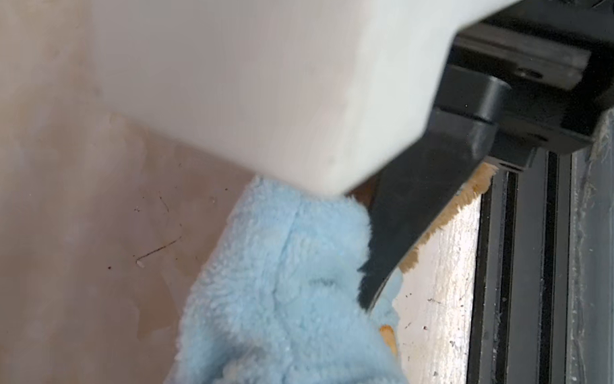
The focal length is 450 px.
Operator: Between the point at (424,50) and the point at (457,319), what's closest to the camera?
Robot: the point at (424,50)
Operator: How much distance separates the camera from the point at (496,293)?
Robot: 317 mm
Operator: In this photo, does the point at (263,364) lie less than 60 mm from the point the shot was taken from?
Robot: no
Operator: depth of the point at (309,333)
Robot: 96 mm
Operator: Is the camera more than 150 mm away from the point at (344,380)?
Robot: no
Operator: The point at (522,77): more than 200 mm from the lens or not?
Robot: no
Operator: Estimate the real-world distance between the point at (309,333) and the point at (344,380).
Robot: 12 mm
